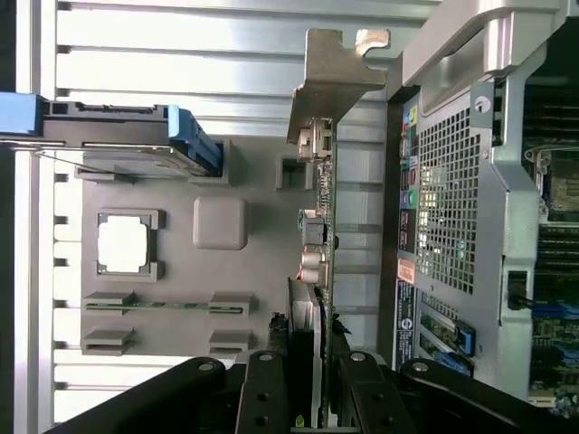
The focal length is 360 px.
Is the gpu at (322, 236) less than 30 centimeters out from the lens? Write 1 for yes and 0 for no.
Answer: 1
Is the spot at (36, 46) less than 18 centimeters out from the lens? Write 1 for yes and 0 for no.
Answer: 0
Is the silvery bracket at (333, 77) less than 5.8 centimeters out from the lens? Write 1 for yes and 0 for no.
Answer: 0
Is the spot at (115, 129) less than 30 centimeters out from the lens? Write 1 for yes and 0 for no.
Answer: 1
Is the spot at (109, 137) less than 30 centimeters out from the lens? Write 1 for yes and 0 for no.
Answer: 1
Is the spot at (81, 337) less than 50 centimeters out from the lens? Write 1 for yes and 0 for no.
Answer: 1
